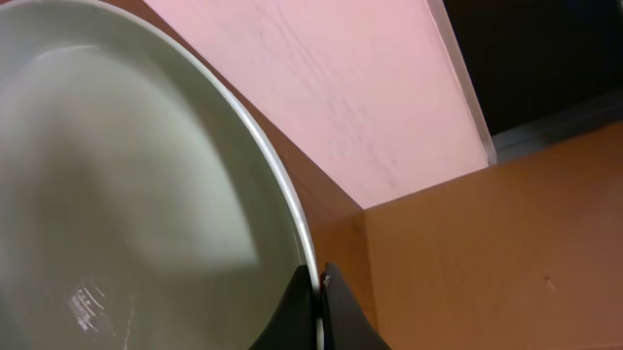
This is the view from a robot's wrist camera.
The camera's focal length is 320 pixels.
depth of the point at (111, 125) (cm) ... 12.1
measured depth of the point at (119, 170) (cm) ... 12.5
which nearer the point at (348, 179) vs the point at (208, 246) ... point at (208, 246)
